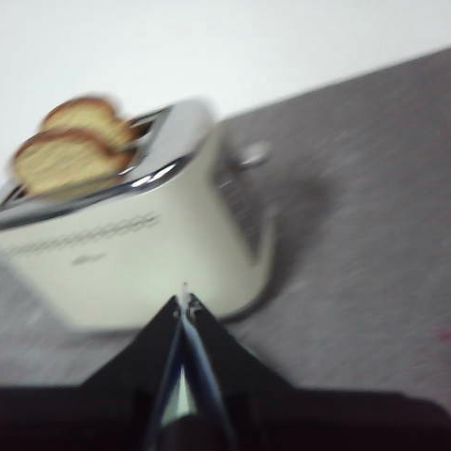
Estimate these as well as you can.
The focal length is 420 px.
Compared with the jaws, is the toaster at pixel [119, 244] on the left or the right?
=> It's left for the toaster at pixel [119, 244].
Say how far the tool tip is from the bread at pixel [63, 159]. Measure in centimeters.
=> It measures 25.9 centimeters.
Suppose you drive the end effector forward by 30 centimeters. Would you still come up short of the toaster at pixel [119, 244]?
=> No
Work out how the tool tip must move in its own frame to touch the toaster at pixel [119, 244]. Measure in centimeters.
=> Go 5.4 centimeters left, 7.4 centimeters down and 21.3 centimeters forward.
